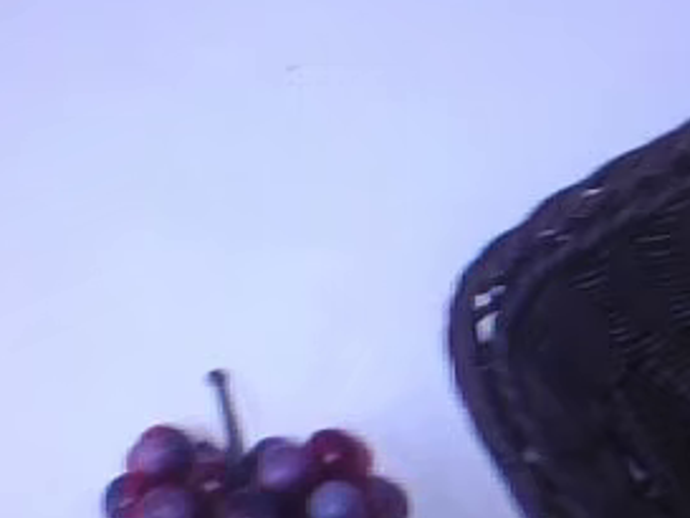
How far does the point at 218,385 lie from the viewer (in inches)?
16.75

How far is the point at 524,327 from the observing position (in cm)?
33.0

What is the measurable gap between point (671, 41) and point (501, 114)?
0.200 feet

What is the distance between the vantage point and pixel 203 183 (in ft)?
1.46

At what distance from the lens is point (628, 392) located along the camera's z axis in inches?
15.15

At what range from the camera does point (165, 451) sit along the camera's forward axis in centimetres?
39.9

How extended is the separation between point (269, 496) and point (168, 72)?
0.536 feet

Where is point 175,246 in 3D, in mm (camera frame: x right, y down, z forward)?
(-60, -4, 441)

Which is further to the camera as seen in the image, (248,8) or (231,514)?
(248,8)

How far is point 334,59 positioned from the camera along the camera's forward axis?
17.60 inches

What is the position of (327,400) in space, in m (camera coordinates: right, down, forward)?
(-0.006, 0.048, 0.420)

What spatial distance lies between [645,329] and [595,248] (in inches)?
2.42

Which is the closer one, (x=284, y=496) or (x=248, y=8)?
(x=284, y=496)

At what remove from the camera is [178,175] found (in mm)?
447

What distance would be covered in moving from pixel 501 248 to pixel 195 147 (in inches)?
6.00

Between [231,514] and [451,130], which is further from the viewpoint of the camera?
[451,130]

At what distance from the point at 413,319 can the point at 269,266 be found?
5.4 cm

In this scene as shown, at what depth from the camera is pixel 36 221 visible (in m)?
0.45

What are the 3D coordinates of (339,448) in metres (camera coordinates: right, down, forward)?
(-0.002, 0.061, 0.398)

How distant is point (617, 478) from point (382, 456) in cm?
10.5

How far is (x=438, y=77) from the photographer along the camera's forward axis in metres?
0.44
